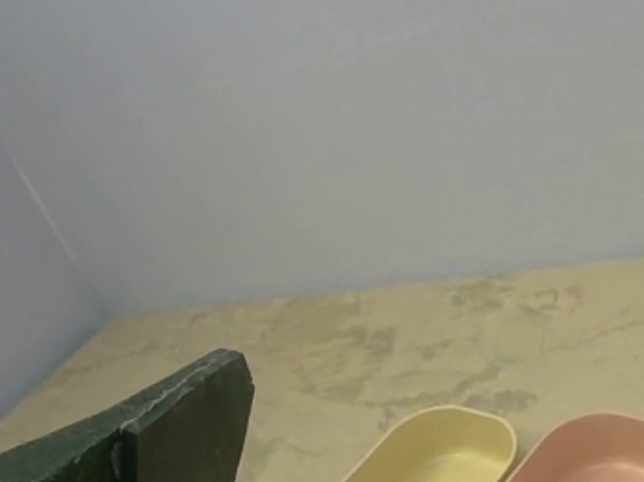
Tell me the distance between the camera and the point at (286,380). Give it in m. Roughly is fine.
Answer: 0.74
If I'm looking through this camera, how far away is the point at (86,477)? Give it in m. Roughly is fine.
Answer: 0.10
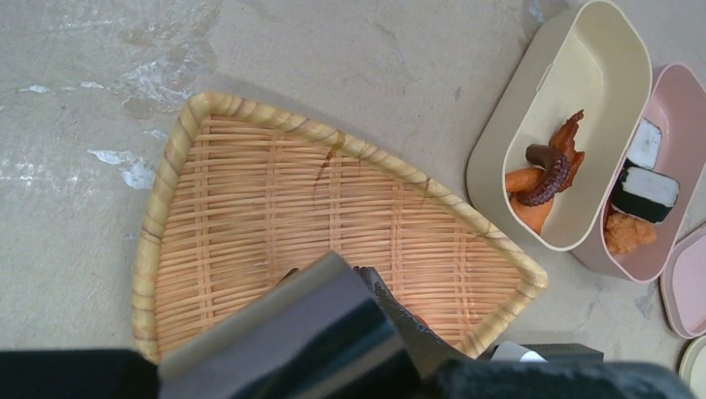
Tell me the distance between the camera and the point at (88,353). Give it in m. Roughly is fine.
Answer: 0.03
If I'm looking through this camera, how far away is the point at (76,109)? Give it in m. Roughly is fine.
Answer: 0.21
